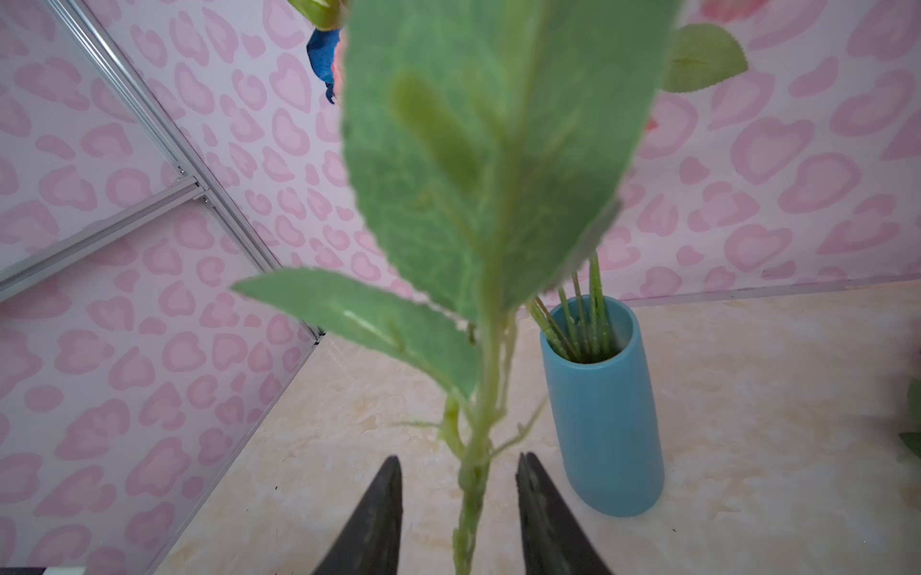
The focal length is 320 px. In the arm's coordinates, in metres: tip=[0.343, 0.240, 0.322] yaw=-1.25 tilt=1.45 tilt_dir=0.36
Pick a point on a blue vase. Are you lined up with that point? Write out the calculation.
Blue vase: pixel (602, 404)
Where the gripper would land, going straight down: (457, 478)
Offset right in the image ≈ 0.064 m
Offset up in the image ≈ 0.097 m
Image right, in the arm's axes = (cos(yaw), sin(yaw)) = (cos(-1.25), sin(-1.25)) = (0.315, -0.949)
Image up, in the arm's axes = (-sin(yaw), cos(yaw)) = (0.949, 0.315)
Move = offset right * image right + offset up * image up = 0.064 * (0.315, -0.949) + 0.097 * (0.949, 0.315) = (0.112, -0.030) m
Target = tip + move = (0.343, 0.240) + (0.112, -0.030) = (0.455, 0.210) m
Length of the move = sqrt(0.112^2 + (-0.030)^2) = 0.116 m
Lined up (within 0.02 m)? 0.116 >= 0.02, so no
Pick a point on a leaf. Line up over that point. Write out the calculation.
Leaf: pixel (705, 56)
Where the gripper would land, going straight down: (457, 478)
Offset right in the image ≈ 0.177 m
Offset up in the image ≈ 0.181 m
Image right, in the arm's axes = (cos(yaw), sin(yaw)) = (cos(-1.25), sin(-1.25)) = (0.315, -0.949)
Image up, in the arm's axes = (-sin(yaw), cos(yaw)) = (0.949, 0.315)
Move = offset right * image right + offset up * image up = 0.177 * (0.315, -0.949) + 0.181 * (0.949, 0.315) = (0.228, -0.111) m
Target = tip + move = (0.343, 0.240) + (0.228, -0.111) = (0.571, 0.129) m
Length of the move = sqrt(0.228^2 + (-0.111)^2) = 0.254 m
Lined up already (within 0.02 m)? 0.254 >= 0.02, so no
